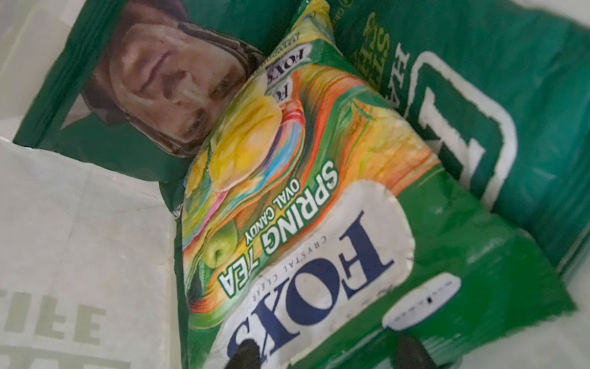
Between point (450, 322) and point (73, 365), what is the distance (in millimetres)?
149

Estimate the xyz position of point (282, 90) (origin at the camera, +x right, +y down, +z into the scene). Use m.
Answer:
(-0.005, -0.039, 0.153)

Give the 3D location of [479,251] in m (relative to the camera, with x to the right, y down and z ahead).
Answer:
(0.048, 0.016, 0.087)

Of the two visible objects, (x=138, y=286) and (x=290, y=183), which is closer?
(x=290, y=183)

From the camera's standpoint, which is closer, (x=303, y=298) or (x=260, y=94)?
(x=303, y=298)

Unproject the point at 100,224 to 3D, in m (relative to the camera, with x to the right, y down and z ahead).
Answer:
(-0.102, 0.019, 0.198)

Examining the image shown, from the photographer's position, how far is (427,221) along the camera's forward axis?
96mm

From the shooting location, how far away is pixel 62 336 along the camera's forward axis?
0.520 feet

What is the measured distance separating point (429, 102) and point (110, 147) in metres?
0.166

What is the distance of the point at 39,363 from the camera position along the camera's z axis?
148mm

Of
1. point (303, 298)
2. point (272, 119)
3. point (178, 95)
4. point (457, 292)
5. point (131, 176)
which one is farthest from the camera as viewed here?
point (131, 176)

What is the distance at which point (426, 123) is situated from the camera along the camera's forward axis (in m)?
0.120

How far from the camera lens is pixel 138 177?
0.210 m

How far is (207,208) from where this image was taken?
172 millimetres

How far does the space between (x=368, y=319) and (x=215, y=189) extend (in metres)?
0.097

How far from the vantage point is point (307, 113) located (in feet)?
0.455

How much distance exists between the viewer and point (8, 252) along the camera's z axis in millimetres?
162

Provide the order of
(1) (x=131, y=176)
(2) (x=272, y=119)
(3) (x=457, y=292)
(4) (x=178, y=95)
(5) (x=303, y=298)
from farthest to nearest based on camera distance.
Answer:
(1) (x=131, y=176), (4) (x=178, y=95), (2) (x=272, y=119), (5) (x=303, y=298), (3) (x=457, y=292)

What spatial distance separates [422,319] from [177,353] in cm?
13.4

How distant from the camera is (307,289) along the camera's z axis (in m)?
0.119

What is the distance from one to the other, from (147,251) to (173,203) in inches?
1.08

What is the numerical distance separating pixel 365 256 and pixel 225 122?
0.342ft
